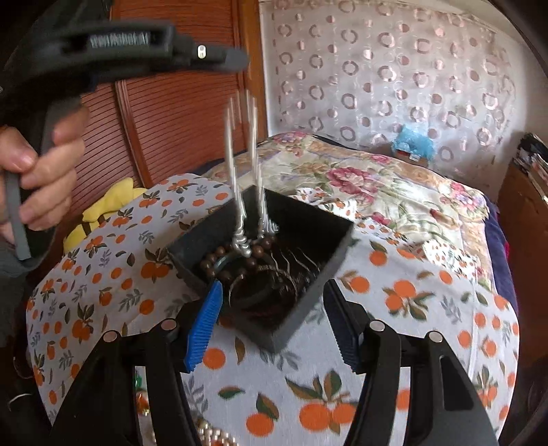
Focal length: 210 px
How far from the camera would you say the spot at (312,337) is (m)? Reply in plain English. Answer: 0.164 m, roughly.
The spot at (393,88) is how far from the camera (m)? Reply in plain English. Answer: 1.224 m or so.
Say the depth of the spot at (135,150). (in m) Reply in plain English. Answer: It's 0.687 m away.
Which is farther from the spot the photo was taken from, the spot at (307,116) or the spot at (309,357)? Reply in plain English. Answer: The farther one is the spot at (307,116).
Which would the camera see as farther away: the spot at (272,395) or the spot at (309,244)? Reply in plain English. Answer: The spot at (309,244) is deeper.
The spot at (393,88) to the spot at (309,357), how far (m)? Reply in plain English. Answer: I'd say 1.924 m.
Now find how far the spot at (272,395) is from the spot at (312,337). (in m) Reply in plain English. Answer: Approximately 0.062 m.
